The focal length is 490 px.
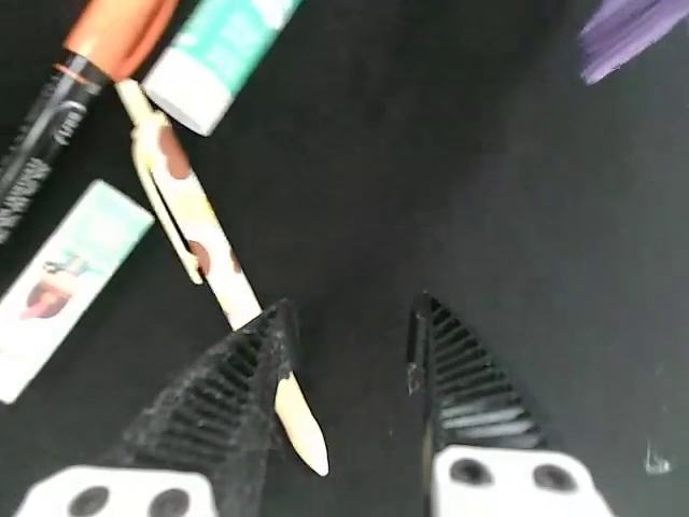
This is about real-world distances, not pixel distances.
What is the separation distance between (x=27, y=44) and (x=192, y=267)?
7.3 centimetres

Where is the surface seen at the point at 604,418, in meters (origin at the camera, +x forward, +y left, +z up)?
(0.265, -0.144, -0.088)

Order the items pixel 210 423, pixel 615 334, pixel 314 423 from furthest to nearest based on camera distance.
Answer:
1. pixel 615 334
2. pixel 314 423
3. pixel 210 423

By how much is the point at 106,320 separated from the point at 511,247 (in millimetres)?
168

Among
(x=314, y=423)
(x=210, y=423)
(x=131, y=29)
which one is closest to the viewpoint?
(x=210, y=423)

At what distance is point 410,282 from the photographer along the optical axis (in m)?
0.200

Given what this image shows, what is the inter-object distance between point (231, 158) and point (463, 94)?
99mm

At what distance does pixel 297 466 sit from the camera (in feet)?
0.616

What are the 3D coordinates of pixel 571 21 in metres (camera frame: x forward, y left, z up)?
(0.215, -0.102, 0.103)

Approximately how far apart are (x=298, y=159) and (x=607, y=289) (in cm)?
18.1

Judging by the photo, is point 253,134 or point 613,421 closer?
point 253,134

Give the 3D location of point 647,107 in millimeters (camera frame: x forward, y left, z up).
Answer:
(242, -153, 73)

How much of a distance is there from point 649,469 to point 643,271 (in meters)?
0.122

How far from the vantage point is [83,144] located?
0.453ft

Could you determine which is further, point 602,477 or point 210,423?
point 602,477

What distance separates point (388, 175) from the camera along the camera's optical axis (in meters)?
0.187

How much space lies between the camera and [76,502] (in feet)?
0.238

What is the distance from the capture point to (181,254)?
0.151 metres

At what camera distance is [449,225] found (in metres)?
0.205

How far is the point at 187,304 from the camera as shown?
0.157 metres

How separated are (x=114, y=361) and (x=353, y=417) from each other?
94mm

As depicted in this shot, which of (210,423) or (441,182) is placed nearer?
(210,423)

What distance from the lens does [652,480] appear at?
0.290 meters
